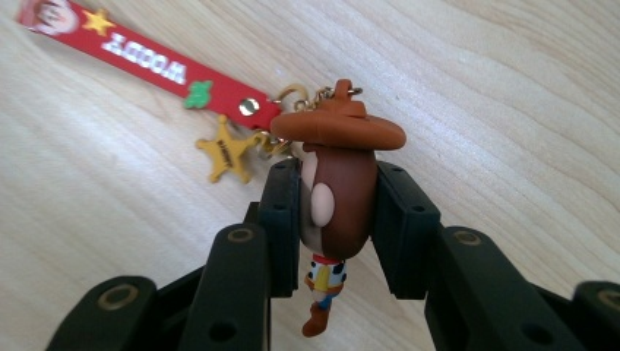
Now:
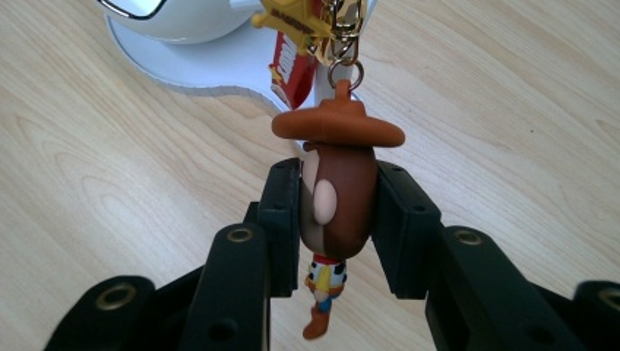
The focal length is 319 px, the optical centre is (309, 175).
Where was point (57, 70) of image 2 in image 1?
out of view
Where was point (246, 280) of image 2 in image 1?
on the gripper
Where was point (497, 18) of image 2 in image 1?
out of view
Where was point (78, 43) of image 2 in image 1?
out of view
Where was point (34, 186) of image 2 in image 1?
out of view
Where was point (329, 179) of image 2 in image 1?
moved
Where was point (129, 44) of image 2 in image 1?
out of view
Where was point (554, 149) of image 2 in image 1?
out of view
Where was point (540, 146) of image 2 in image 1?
out of view
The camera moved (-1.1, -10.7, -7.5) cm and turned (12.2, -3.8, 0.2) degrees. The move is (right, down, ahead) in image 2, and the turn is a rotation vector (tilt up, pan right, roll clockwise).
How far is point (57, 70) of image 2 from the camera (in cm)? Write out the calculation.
Match in image 1: out of view, so can't triangulate
Depth by eye ≈ 25.6 cm
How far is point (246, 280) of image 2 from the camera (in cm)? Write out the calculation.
Match in image 1: it moves with the camera, so can't triangulate
Depth by eye ≈ 5.8 cm
